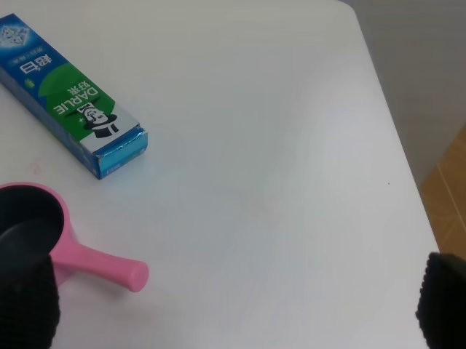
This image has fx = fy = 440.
Prompt: How far are the pincers' tips from the box at <89, 123>?
Response: 34.9 cm

